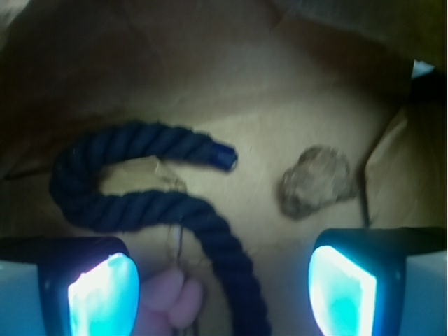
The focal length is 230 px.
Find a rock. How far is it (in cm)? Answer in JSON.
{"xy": [316, 180], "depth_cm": 9.8}
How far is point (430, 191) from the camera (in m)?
0.12
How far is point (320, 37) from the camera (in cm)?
10.6
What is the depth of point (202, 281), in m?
0.11
